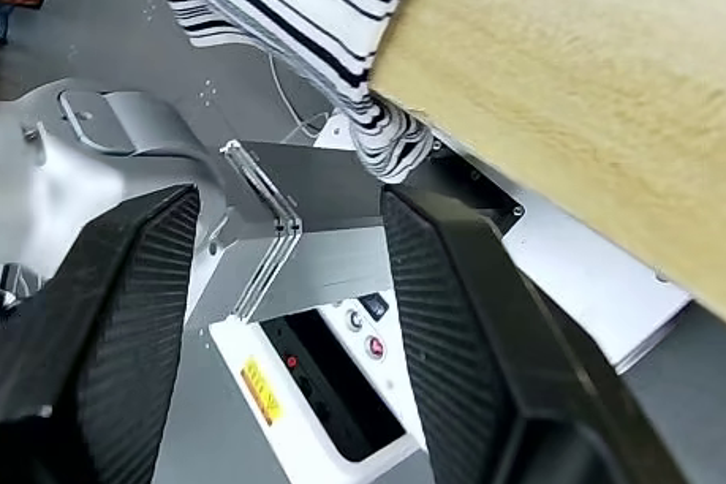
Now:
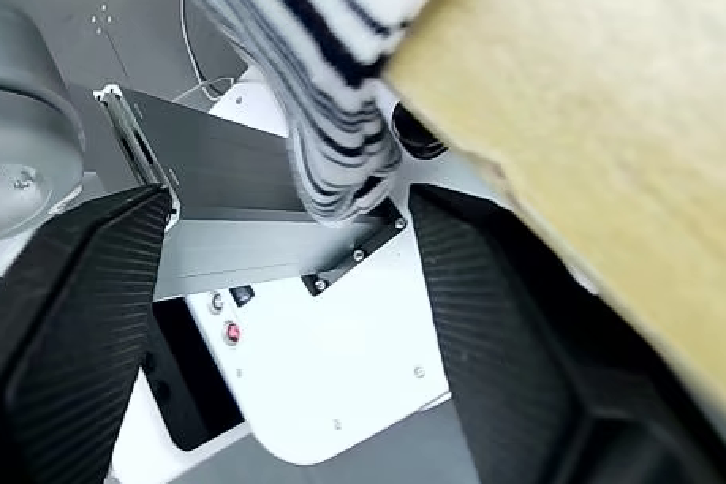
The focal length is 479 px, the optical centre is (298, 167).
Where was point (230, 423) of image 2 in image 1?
[392, 435]
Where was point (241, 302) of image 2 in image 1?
[377, 317]
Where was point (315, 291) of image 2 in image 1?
hidden
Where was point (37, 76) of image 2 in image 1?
[187, 143]
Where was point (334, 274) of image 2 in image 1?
hidden
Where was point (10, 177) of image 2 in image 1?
hidden
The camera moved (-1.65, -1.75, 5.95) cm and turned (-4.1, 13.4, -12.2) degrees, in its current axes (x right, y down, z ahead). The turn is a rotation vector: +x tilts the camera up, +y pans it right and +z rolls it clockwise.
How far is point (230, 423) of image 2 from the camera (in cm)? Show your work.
In image 1: (392, 435)
Lens distortion: small
Without the rotation = (392, 435) rotated by (4.1, -13.4, 12.2) degrees = (226, 392)
Disparity in y = 392 − 423 = -31 px
Pixels from centre = 392 − 167 = 225 px
Depth = (focal length × move down − pixels from centre × move ahead) ÷ disparity = (479 × (-1.75) − 225 × 5.95) ÷ (-31) = (-838.25 − 1338.75) ÷ (-31) = -2177 ÷ (-31) = 70.2 cm
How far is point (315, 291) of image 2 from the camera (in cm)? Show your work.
In image 1: hidden, so can't triangulate
Depth ≈ 62.3 cm
